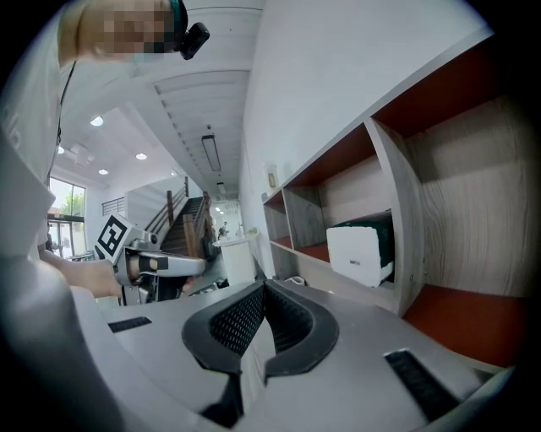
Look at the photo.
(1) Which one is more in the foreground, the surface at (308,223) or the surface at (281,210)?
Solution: surface at (308,223)
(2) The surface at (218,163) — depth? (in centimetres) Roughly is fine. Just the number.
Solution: 252
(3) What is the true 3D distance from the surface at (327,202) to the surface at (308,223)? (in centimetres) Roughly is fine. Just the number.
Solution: 10
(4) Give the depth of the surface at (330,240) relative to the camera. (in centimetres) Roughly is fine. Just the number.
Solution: 19
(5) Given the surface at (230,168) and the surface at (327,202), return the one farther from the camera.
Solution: surface at (230,168)
